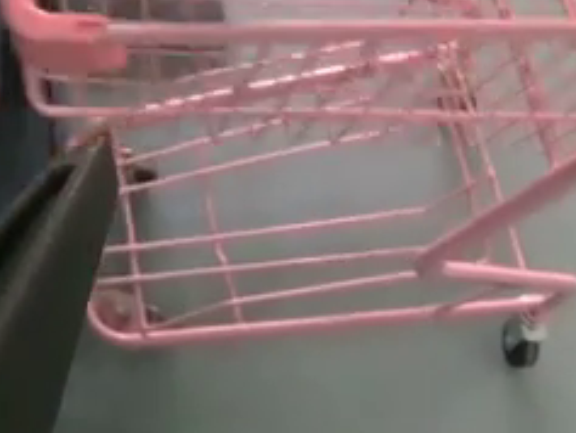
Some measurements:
distance from camera to the surface at (249, 271): 41.7 in
depth at the surface at (200, 244): 41.5 in
the surface at (324, 254) depth (from camera): 42.7 in
the surface at (210, 166) depth: 42.9 in
the surface at (210, 166)–the surface at (475, 203) distance: 14.9 in
